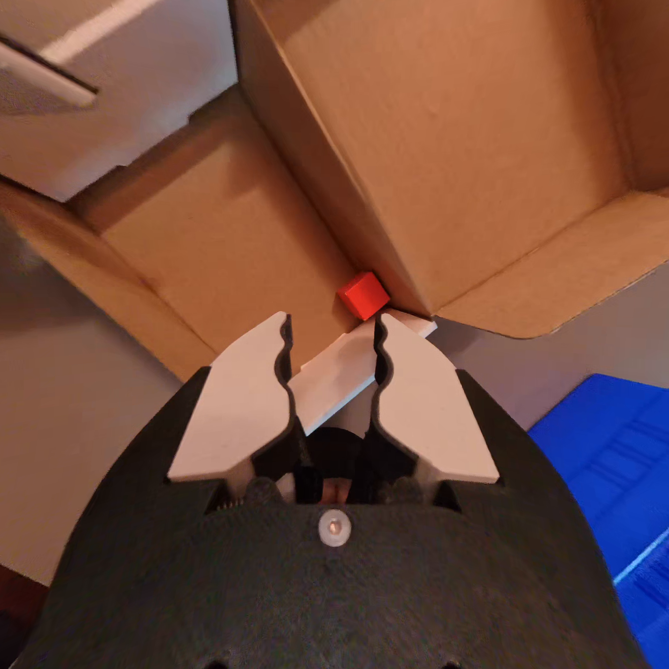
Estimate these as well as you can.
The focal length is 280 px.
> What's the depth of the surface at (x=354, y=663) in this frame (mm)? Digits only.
37
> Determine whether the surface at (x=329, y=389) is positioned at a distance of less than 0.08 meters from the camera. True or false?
false
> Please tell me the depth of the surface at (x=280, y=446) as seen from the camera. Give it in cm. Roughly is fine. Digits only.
7
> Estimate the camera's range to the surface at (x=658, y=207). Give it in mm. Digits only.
108
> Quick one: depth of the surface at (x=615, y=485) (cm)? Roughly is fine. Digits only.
19
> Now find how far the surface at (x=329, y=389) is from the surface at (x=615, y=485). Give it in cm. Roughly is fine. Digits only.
21
